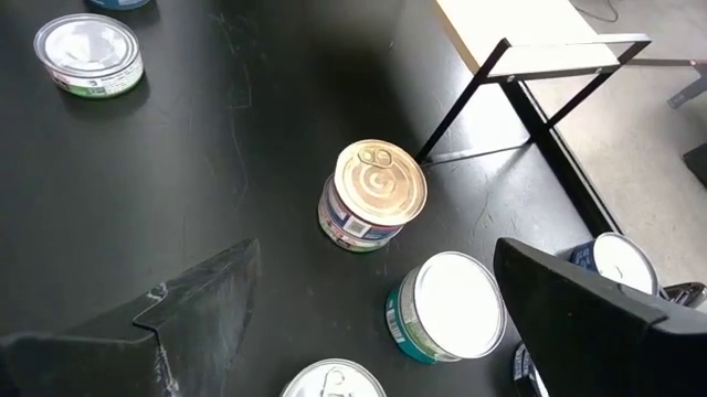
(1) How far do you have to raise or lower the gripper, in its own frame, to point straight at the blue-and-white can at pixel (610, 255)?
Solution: It's 15.0 cm down.
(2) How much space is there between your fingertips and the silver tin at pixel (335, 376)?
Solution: About 20.2 cm straight-line.
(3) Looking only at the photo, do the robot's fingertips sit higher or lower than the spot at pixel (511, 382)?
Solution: In the photo, the robot's fingertips appear higher than the spot at pixel (511, 382).
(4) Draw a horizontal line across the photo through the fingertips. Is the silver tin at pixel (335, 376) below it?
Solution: Yes.
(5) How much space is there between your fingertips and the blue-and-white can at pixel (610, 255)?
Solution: About 41.4 cm straight-line.
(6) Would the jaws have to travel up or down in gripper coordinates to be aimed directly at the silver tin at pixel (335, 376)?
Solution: It's down.
